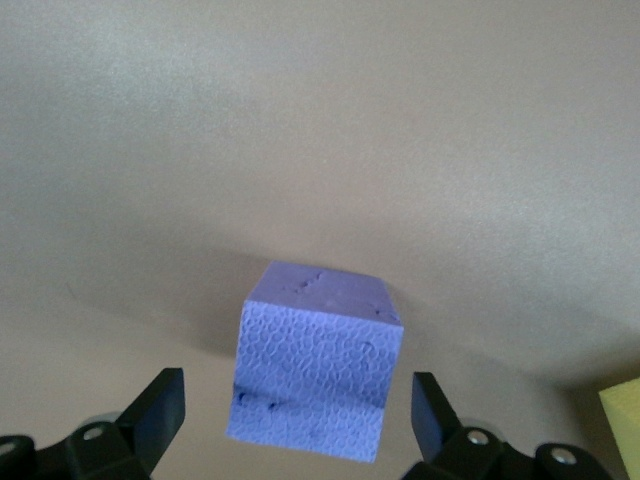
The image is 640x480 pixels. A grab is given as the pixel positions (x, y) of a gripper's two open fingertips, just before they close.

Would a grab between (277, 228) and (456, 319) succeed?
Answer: No

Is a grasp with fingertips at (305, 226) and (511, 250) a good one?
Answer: No

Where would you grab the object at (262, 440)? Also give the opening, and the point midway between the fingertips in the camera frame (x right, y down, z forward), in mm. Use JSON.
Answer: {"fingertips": [[225, 333], [404, 361]], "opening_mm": 82, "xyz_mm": [-4, 47, 175]}

